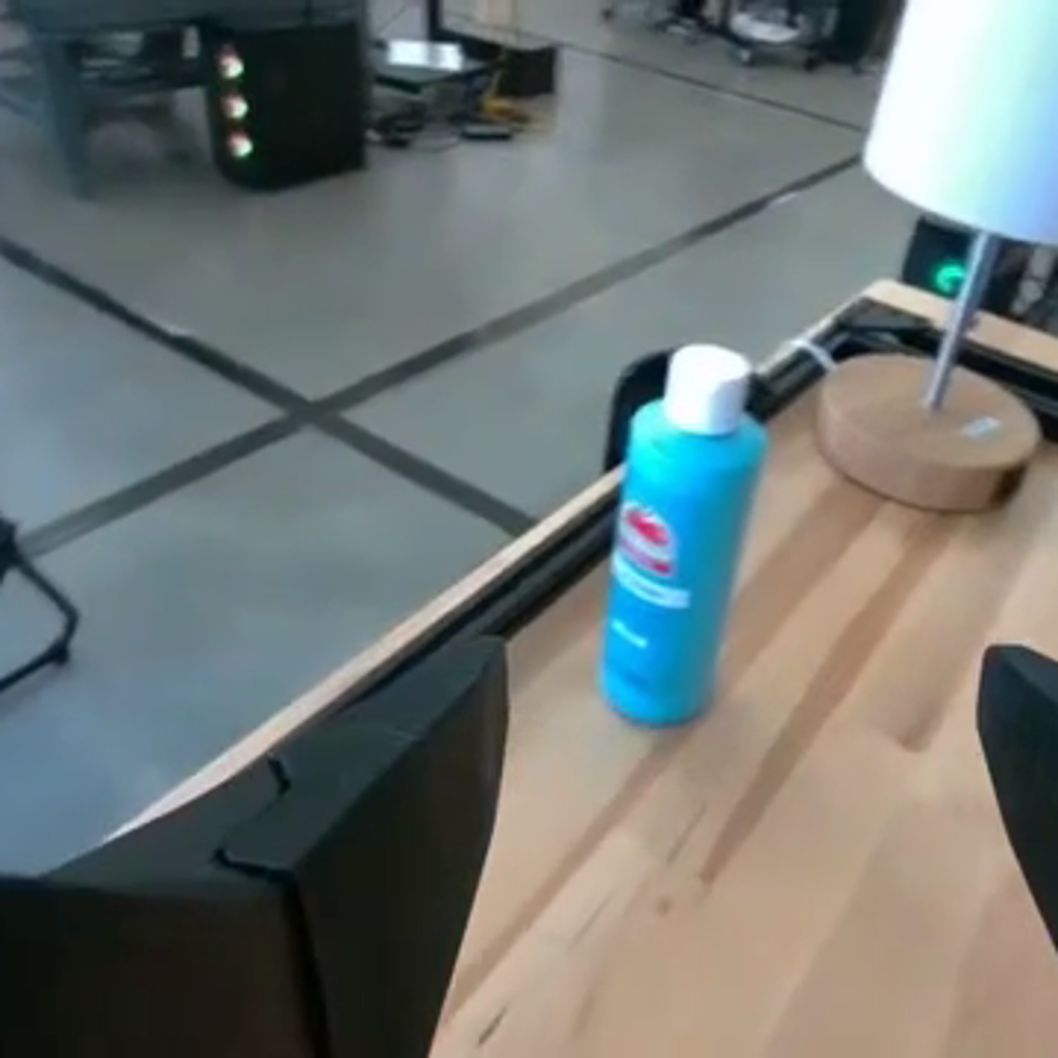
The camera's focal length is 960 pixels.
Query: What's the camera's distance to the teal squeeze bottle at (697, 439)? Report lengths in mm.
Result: 335 millimetres.
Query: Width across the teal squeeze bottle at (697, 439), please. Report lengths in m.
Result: 0.05 metres.
